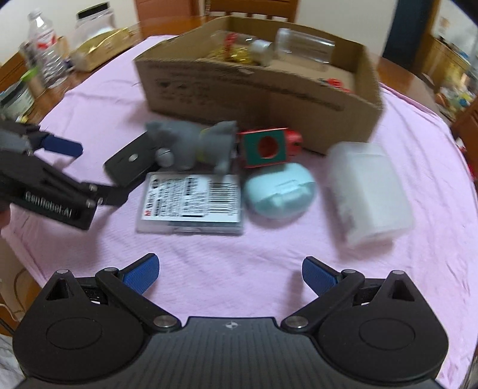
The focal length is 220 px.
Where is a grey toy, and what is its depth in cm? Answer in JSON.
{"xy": [183, 143], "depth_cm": 16.7}
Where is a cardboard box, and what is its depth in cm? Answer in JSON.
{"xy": [185, 85], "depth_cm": 19.7}
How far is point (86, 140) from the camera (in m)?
0.232
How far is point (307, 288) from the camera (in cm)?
15.0
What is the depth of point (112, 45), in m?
0.351
